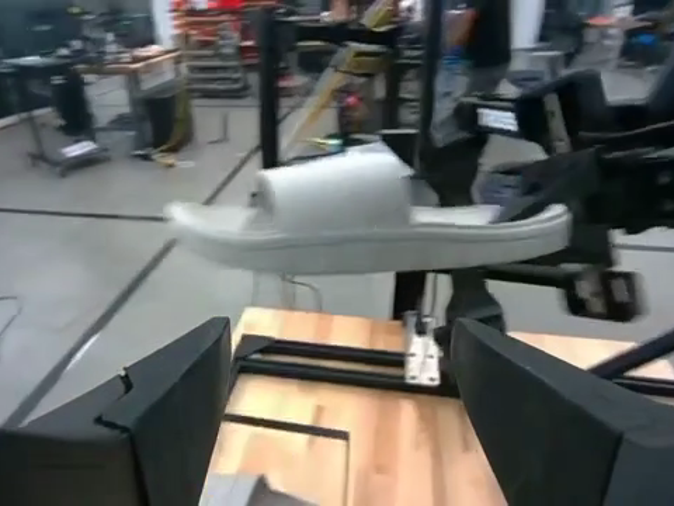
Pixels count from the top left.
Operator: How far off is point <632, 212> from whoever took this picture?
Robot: Approximately 33.4 centimetres.
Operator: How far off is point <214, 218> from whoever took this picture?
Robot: Approximately 24.9 centimetres.
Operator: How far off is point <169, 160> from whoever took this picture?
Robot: Approximately 455.9 centimetres.
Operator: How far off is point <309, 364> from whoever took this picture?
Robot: Approximately 80.4 centimetres.
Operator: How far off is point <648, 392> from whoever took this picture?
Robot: Approximately 77.5 centimetres.
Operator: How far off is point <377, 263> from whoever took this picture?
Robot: Approximately 25.6 centimetres.
